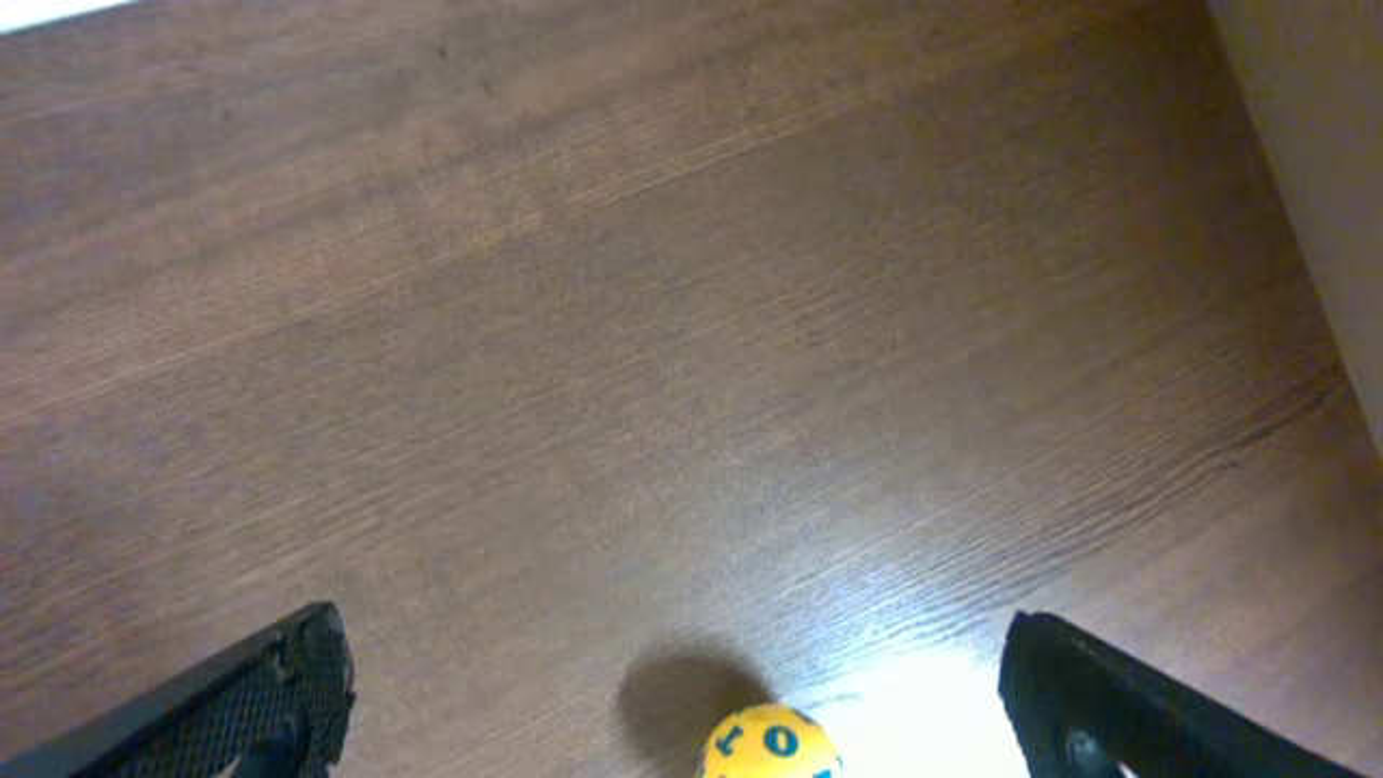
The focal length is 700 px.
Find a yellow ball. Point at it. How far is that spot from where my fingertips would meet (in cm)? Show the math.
Where the fingertips would meet: pixel (683, 644), depth ≈ 9.5 cm
Yellow ball: pixel (770, 744), depth ≈ 29.9 cm
Ahead = object depth - fingertip depth = 29.9 - 9.5 = 20.4 cm
Right of the fingertips ≈ 3.7 cm
Down from the fingertips ≈ 11.9 cm
Distance = √(ahead² + right² + down²) = √(20.4² + 3.7² + 11.9²) = 23.9 cm
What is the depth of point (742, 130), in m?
0.354
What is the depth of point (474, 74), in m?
0.326
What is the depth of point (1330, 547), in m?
0.419
